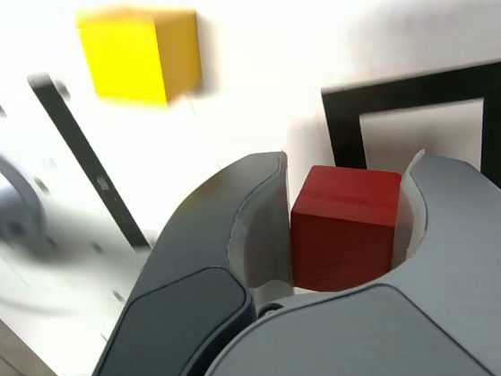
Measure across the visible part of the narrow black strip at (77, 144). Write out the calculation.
Physical size ≈ 14.6 cm
Endpoints: (37, 76), (138, 246)
Size in pixels = √((138 - 37)² + (246 - 76)²) = 198 px
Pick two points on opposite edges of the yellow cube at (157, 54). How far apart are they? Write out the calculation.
Physical size ≈ 5.4 cm
Endpoints: (87, 61), (198, 51)
Size in pixels = √((198 - 87)² + (61 - 51)²) = 111 px
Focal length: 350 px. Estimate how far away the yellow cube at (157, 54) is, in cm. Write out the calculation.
Depth = focal length · physical size / size in pixels = 350 · 5.4 / 111 = 17.0 cm
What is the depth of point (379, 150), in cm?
20.0
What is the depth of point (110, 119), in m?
0.23
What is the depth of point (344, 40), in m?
0.17
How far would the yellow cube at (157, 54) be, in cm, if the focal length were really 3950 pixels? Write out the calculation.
Depth = focal length · physical size / size in pixels = 3950 · 5.4 / 111 = 192.2 cm
